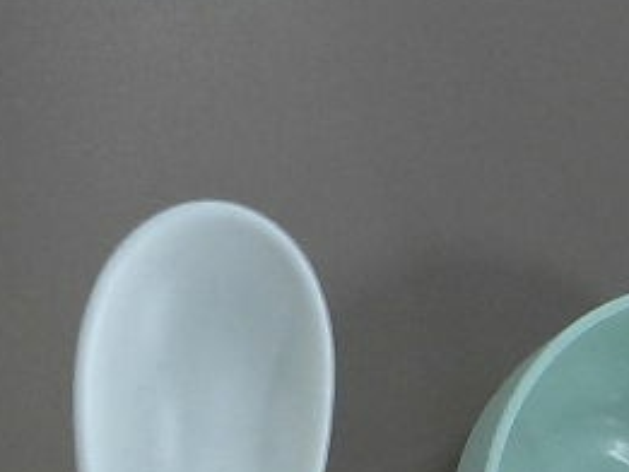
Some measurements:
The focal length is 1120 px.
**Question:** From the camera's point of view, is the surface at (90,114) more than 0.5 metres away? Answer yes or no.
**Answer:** No

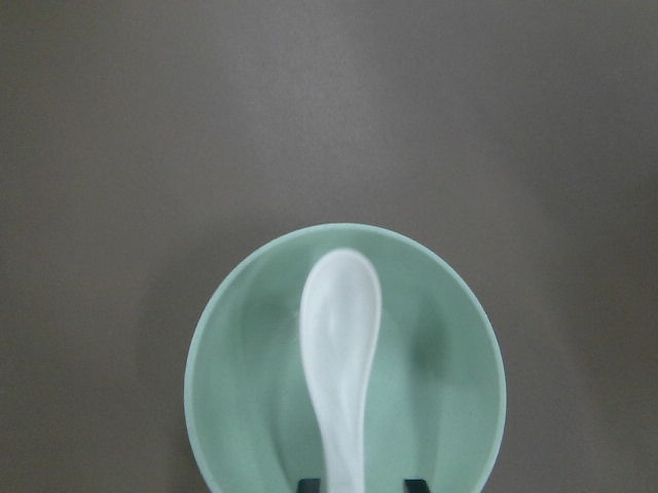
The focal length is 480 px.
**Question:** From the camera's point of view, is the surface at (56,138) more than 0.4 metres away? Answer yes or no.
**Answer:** No

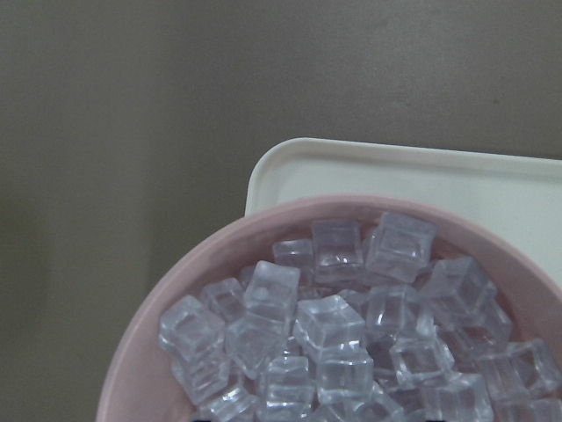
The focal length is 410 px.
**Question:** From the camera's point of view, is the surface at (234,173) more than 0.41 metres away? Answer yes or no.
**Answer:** No

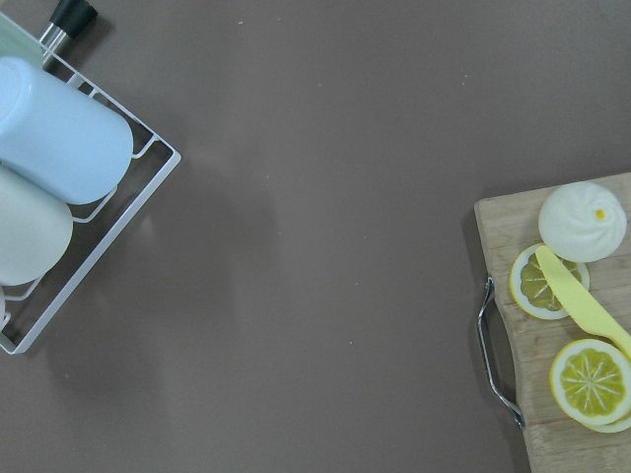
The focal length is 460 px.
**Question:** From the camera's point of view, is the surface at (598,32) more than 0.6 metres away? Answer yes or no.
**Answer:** No

